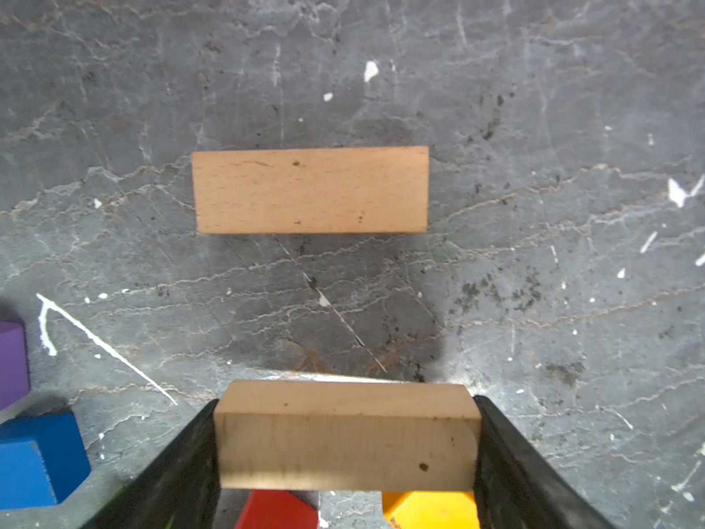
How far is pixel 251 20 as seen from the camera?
0.10 meters

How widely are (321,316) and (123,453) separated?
0.355ft

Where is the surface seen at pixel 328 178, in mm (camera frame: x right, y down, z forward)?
(-8, -25, 91)

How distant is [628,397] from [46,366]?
23.5 centimetres

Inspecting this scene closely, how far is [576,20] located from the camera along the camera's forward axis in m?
0.09

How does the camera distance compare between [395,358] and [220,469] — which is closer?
[220,469]

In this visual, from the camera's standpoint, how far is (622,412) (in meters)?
0.12

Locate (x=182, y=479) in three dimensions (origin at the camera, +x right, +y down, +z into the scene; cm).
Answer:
(-4.2, 5.0, 7.5)

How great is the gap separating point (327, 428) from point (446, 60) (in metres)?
0.11

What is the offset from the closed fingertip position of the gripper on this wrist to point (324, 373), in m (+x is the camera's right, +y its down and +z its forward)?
(-0.009, -0.007, 0.023)

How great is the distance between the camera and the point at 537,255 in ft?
0.35

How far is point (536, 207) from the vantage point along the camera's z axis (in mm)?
104

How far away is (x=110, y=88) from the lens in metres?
0.10

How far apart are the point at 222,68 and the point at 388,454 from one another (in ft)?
0.42

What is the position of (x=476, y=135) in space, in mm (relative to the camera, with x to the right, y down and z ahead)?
(43, -42, 101)

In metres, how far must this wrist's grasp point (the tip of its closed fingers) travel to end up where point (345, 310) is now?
0.04

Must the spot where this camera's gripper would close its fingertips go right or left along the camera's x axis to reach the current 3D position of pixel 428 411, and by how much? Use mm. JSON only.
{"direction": "right", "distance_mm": 23}

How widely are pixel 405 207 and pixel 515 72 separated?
0.188ft

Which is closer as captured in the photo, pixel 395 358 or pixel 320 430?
pixel 320 430

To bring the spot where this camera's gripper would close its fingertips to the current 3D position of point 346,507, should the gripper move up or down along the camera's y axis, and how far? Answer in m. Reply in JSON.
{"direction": "down", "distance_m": 0.051}

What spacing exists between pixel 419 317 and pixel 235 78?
0.341ft

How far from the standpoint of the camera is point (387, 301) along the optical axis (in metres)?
0.11

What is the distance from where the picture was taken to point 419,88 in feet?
0.32

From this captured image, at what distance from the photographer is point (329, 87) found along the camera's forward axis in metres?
0.10

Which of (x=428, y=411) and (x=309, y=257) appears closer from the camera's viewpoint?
(x=428, y=411)
